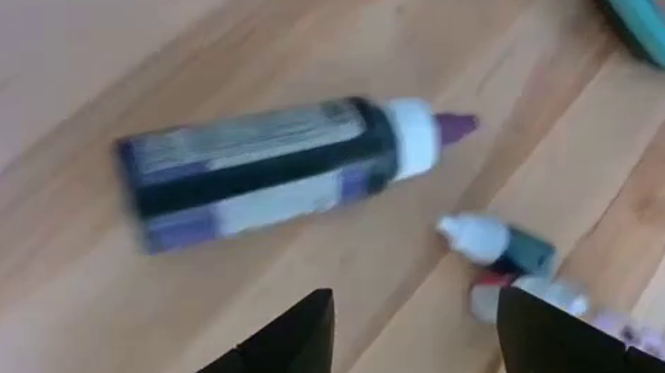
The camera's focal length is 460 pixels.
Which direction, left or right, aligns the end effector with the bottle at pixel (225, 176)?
left
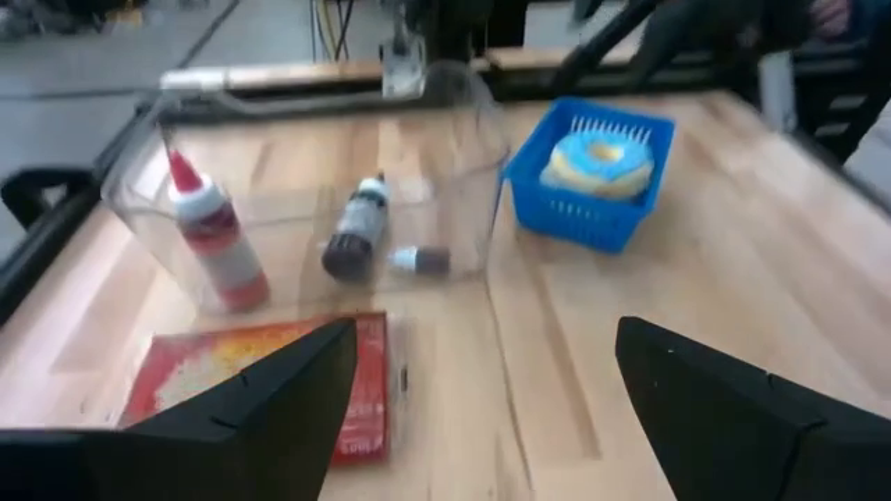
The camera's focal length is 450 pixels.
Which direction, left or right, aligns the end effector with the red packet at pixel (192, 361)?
left
